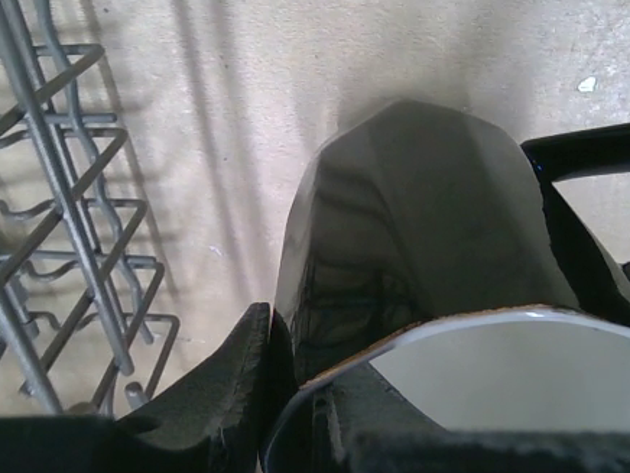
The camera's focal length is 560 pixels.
Between the point at (536, 373) and the point at (279, 420), which is nearer the lens?
Answer: point at (279, 420)
What is the direct line distance between the point at (617, 385) and the point at (279, 420), in m? Leave out the unit.
Answer: 0.084
From this vantage point, how far off is the point at (617, 385), in m? Leave out the unit.
Answer: 0.121
What's the range from the camera to the point at (360, 375), in m? Leave out the unit.
Answer: 0.096
Guess how far the point at (291, 6) is from the lens. Give it in m. Leave out the unit.
Answer: 0.175
Guess how far the point at (278, 52) is from the lens. Give it in m. Leave out the unit.
Answer: 0.185
